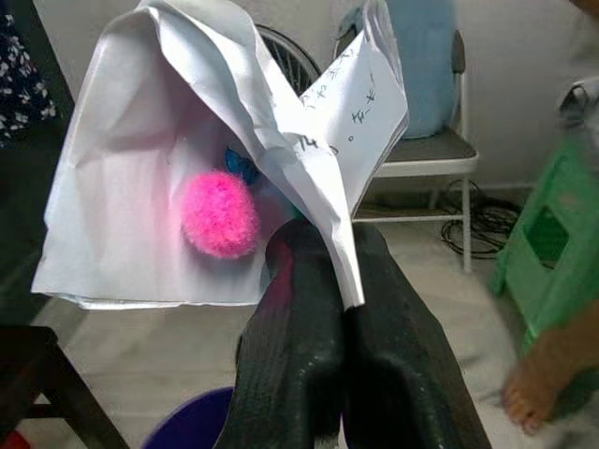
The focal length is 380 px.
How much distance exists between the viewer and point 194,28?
0.074m

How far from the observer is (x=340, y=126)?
4.39 inches

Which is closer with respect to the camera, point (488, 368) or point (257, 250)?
point (257, 250)

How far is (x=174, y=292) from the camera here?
106 mm

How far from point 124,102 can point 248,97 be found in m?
0.033

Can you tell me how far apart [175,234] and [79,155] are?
30mm

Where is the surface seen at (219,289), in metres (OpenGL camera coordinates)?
(-0.022, -0.019, -0.105)

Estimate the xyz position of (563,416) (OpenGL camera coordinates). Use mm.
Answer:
(580, -425, -818)

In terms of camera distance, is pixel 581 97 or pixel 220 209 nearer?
pixel 220 209

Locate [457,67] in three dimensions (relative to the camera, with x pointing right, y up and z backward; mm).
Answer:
(462, 444, -1084)

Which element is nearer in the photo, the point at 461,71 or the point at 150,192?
the point at 150,192

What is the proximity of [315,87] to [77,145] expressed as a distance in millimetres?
68

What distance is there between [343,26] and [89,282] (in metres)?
1.206

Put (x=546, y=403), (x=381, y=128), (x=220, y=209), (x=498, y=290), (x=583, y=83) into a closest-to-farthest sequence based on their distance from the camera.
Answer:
(x=220, y=209) → (x=381, y=128) → (x=583, y=83) → (x=546, y=403) → (x=498, y=290)

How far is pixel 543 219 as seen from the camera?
878 mm

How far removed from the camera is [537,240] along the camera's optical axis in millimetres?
889

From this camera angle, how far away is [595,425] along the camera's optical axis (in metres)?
0.806

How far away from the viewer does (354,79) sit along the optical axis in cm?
11.5

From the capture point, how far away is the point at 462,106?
3.697 ft

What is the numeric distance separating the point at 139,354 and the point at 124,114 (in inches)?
40.22

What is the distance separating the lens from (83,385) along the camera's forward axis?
2.106ft

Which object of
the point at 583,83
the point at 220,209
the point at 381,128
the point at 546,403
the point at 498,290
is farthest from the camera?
the point at 498,290

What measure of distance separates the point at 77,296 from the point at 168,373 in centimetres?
95.0
